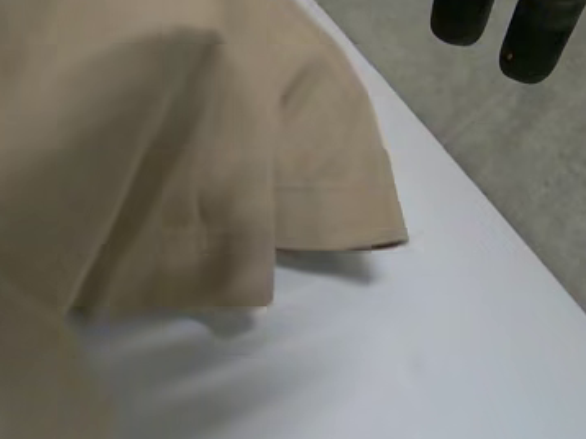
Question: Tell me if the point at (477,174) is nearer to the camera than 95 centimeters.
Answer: yes

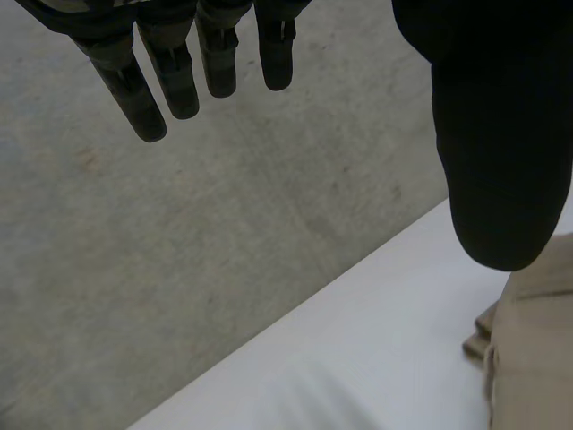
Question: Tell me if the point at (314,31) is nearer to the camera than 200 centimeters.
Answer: yes

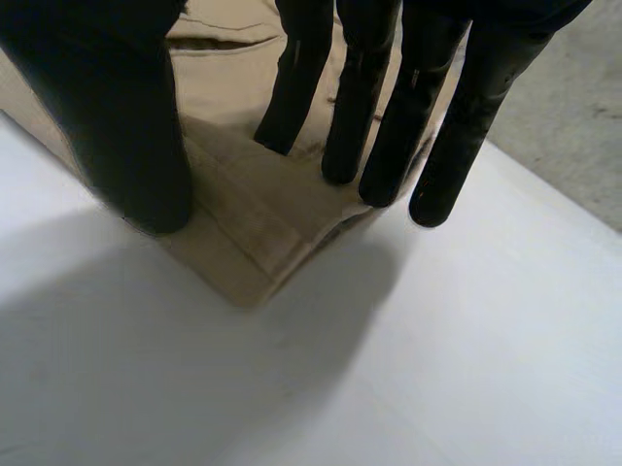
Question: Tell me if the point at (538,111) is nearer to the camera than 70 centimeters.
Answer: yes

